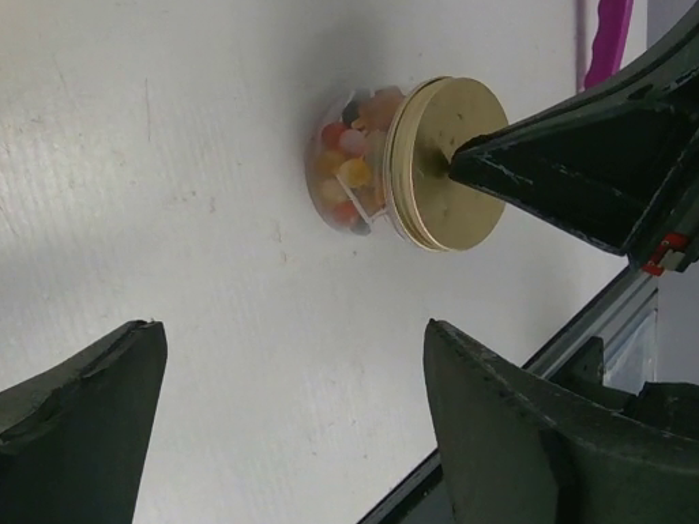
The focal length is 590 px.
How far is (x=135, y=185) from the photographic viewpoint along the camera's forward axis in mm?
233

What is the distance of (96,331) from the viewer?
0.746 ft

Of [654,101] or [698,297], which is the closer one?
[654,101]

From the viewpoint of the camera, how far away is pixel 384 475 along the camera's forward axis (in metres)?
0.39

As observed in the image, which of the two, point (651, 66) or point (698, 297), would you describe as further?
point (698, 297)

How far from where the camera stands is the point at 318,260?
0.32 metres

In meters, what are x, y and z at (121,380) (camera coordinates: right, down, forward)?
(-0.044, 0.023, 0.112)

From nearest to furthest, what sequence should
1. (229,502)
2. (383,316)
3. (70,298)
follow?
(70,298) < (229,502) < (383,316)

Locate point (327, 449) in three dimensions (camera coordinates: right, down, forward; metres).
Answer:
(-0.013, 0.110, 0.345)

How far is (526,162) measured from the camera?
25.8 centimetres

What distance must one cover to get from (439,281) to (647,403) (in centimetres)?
25.5

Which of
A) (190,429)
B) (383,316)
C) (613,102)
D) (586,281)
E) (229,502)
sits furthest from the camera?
(586,281)

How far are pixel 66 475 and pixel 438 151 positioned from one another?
22.8 centimetres

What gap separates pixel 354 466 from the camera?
36.6 cm

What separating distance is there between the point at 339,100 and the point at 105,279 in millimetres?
157

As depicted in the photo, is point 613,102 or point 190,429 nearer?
point 613,102

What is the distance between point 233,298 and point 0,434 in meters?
0.20

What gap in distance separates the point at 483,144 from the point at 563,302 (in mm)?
350

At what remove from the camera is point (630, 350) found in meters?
0.74

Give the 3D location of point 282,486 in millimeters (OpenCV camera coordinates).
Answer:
(-37, 123, 320)

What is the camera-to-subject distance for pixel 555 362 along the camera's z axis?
22.72 inches

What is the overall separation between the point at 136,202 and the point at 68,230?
0.03 metres

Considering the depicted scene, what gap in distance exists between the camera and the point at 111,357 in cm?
10.9
